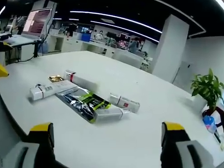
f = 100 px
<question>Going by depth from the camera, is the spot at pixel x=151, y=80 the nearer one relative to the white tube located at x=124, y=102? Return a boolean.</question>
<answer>False</answer>
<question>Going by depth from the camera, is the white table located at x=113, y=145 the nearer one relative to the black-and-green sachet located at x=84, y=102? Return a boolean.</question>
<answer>True</answer>
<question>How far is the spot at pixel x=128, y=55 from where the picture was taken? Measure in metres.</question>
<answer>About 1.311 metres from the camera.</answer>
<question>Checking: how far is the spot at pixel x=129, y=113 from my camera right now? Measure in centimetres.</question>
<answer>32.0 centimetres.</answer>
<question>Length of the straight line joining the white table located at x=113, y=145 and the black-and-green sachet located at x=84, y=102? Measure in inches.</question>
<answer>Straight line: 6.4 inches.</answer>
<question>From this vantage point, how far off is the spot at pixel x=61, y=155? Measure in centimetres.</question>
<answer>Close to 12.6 centimetres.</answer>
